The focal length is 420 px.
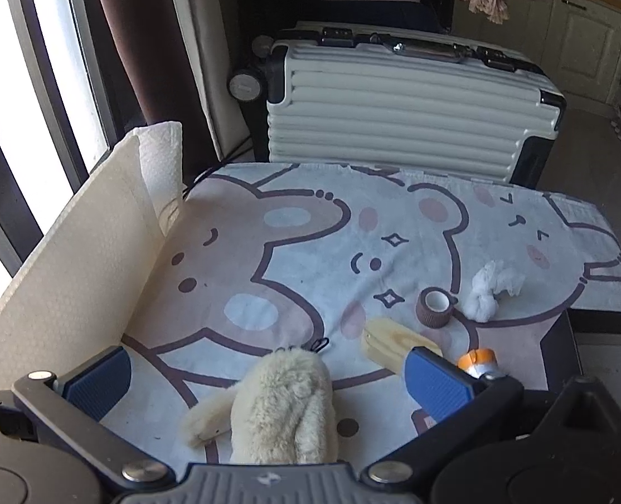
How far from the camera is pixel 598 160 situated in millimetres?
1115

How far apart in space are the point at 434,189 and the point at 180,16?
17.89 inches

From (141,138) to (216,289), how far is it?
0.224m

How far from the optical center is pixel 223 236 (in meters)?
0.573

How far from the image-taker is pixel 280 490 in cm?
5.6

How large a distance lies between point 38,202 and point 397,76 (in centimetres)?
52.3

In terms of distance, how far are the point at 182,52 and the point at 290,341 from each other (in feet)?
1.338

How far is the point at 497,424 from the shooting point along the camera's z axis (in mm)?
82

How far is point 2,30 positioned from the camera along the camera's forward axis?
0.324 metres

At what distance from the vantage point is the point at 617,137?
1.250 m

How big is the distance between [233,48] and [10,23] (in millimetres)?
347

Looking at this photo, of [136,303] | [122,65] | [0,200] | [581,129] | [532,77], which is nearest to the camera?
[0,200]

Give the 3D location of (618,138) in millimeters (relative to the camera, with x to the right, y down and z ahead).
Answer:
(1201, -430, 1238)

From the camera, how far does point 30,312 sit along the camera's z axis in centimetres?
32.7

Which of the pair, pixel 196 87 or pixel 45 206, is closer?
pixel 45 206

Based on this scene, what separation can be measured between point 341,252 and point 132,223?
0.273 metres

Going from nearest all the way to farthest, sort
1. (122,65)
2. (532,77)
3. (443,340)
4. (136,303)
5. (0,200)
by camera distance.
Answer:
(0,200)
(443,340)
(136,303)
(122,65)
(532,77)

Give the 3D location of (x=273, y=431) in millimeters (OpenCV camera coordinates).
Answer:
(-28, 148, 319)

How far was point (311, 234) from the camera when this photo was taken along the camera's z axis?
1.884ft

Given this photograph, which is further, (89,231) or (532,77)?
(532,77)

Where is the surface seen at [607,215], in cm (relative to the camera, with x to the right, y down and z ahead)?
(81.6, -10.0, 92.0)

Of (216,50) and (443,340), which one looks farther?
(216,50)

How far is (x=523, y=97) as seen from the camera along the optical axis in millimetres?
556
